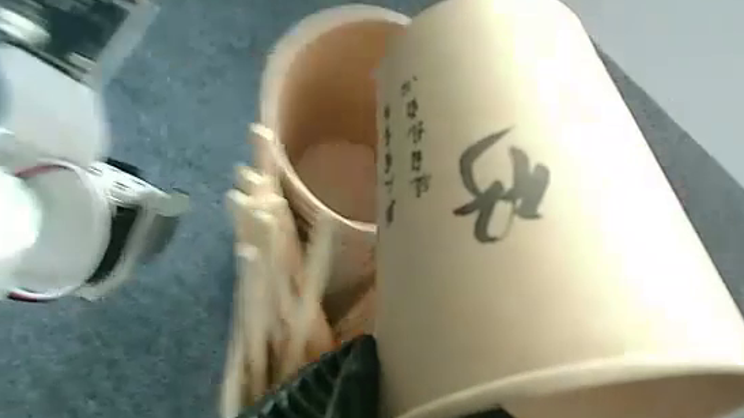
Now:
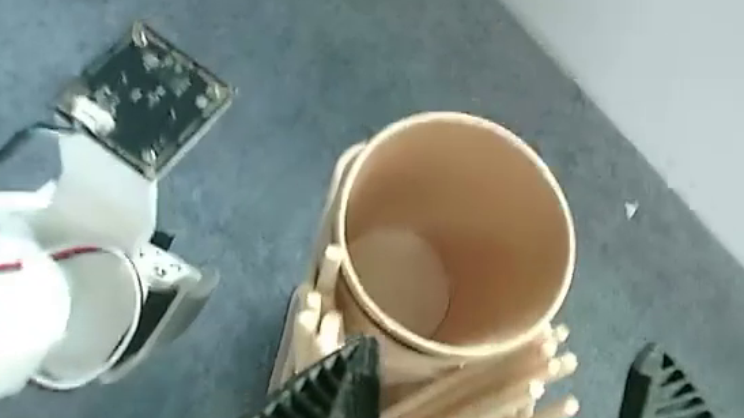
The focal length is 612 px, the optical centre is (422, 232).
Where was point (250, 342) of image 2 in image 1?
[234, 268]
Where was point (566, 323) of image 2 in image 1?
hidden
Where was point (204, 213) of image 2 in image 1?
[172, 150]
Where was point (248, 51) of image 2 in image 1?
out of view
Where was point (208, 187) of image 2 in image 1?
[172, 125]
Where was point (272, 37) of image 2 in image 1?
out of view
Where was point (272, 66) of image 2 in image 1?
out of view
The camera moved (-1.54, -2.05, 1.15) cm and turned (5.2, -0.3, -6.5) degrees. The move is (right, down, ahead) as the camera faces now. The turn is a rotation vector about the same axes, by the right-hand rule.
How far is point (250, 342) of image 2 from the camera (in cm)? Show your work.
Same point in image 1: (234, 268)
Lens distortion: small
With the camera's turn undone = (234, 268) rotated by (-5.2, 0.3, 6.5) degrees = (230, 302)
Shift in y = 302 - 342 = -40 px
Pixels from centre = 302 - 232 = 70 px
Depth = (focal length * move down - pixels from centre * move ahead) / shift = (612 * (-2.05) - 70 * 1.15) / (-40) = (-1254.6 - 80.5) / (-40) = -1335.1 / (-40) = 33.4 cm
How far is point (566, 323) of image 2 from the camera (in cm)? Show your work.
Same point in image 1: hidden, so can't triangulate
Depth by eye: about 41.1 cm
